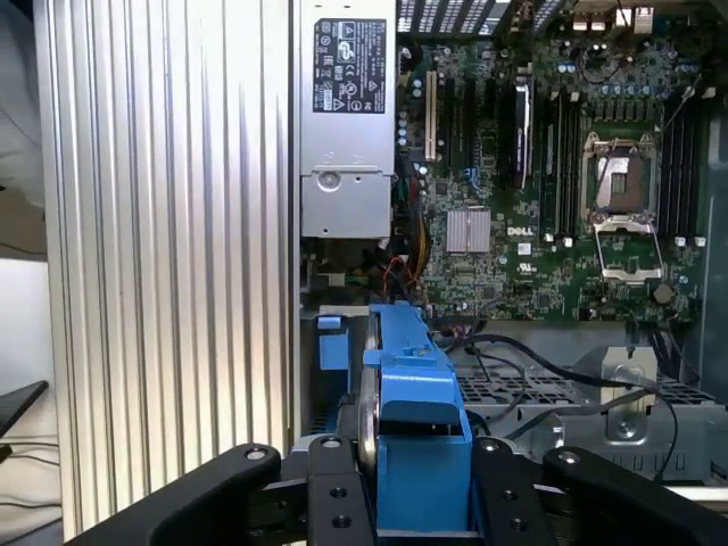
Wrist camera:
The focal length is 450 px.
Q: Which has the lower depth value, the point at 311,313 or the point at 398,395?
A: The point at 398,395.
Q: distance camera the point at 100,147
A: 486 millimeters.
Q: What is the depth value of the point at 233,304?
A: 500 millimeters.
Q: Say which is nearer to the lens: the point at 424,174 or the point at 516,100.
A: The point at 516,100.
Q: camera to the point at 437,231 distance pls
A: 469 millimeters.
Q: What is the direct line distance between the point at 398,395 and the point at 516,100?
A: 363 millimeters.
Q: what's the real distance the point at 233,304 to the point at 437,231
A: 236 millimeters.
Q: Distance from the point at 311,313 to the point at 424,174?
A: 209 millimeters.
